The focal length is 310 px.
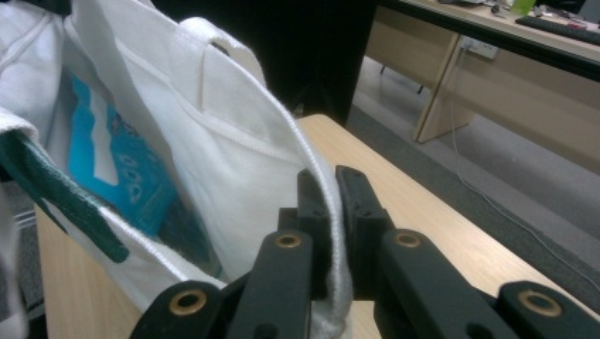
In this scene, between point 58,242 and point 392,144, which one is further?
point 392,144

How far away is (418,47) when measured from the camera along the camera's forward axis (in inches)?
66.50

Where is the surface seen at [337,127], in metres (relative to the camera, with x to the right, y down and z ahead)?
(0.089, -0.097, 0.722)

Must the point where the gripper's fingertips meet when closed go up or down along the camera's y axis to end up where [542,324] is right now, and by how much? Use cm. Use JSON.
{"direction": "down", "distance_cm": 1.8}

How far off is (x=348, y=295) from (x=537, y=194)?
1882 mm

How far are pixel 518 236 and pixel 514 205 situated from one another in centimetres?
21.3

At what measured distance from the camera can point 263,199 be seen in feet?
0.46

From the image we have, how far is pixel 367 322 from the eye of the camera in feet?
1.25

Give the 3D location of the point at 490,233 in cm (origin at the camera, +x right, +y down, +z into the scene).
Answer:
(81.7, 27.6, 130.8)

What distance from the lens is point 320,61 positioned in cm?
149.3

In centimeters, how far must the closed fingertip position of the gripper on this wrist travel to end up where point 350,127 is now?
183.2

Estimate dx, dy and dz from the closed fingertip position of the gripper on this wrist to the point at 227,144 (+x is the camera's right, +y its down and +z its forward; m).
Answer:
(-0.044, -0.018, 0.036)

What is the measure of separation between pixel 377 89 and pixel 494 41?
120.1 cm

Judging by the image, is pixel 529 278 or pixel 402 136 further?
pixel 402 136

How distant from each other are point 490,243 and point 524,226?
1.11 m

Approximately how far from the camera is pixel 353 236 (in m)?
0.08

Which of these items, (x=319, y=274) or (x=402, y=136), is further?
(x=402, y=136)

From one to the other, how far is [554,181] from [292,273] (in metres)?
2.09

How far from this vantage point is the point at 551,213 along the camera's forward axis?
4.723ft

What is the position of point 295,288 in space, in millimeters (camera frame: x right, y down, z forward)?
(-1, 22, 56)

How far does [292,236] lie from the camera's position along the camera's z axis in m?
0.07

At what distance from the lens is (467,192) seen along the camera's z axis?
4.933 feet

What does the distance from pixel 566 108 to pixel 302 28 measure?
3.718 ft

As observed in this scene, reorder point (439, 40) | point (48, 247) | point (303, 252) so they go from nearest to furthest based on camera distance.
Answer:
1. point (303, 252)
2. point (48, 247)
3. point (439, 40)

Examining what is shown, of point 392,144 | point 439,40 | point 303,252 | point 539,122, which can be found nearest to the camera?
point 303,252

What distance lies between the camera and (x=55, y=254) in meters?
0.41

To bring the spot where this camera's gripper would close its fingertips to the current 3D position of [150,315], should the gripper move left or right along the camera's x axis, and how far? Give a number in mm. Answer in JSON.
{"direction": "left", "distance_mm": 34}
